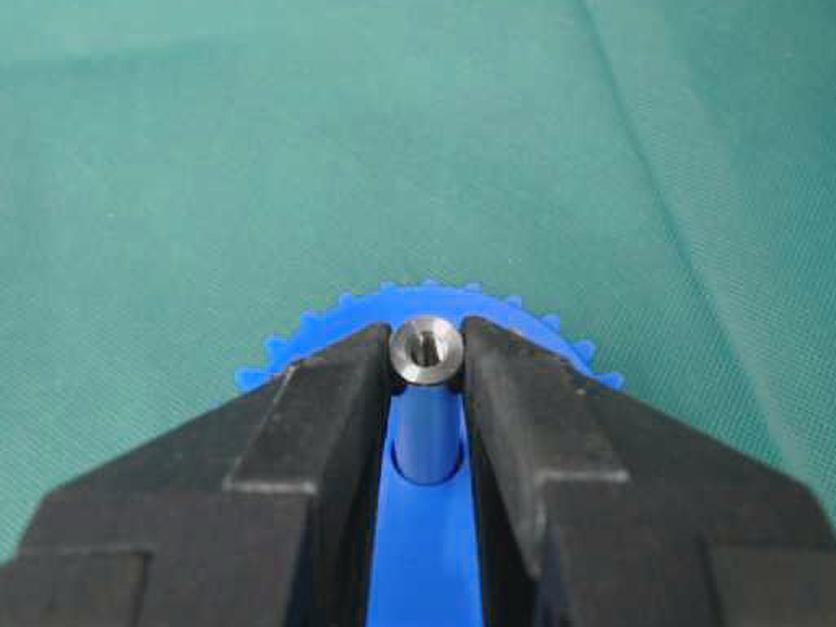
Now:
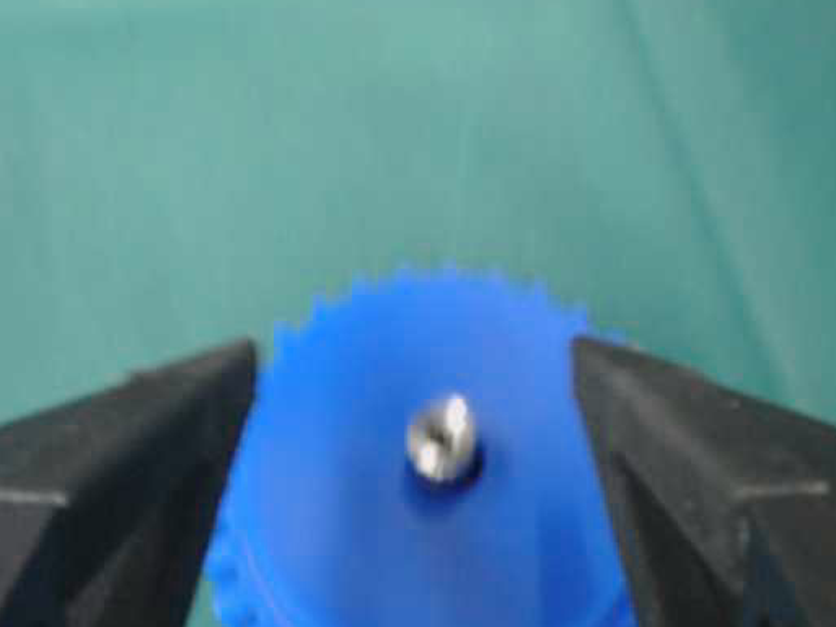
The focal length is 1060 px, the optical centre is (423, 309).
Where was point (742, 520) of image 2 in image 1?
on the gripper
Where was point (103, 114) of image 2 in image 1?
[106, 145]
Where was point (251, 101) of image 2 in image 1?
[245, 130]
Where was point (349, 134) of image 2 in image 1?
[337, 159]
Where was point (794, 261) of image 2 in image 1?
[753, 269]
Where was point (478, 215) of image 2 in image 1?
[458, 232]
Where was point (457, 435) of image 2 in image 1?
moved
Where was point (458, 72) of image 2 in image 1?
[438, 100]
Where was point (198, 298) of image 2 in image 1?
[197, 313]
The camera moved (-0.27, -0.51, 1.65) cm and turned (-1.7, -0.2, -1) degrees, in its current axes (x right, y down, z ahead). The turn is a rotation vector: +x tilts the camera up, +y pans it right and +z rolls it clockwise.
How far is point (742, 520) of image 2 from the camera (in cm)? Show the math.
Match in image 1: it moves with the camera, so can't triangulate
Depth: about 8.3 cm
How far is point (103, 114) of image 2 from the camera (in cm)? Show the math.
Match in image 1: (106, 145)
Lens distortion: small
Without the rotation = (106, 145) rotated by (1.7, 0.2, 1) degrees = (112, 107)
Shift in x = 112 - 103 = 9 px, too small to triangulate
Depth: about 26.0 cm
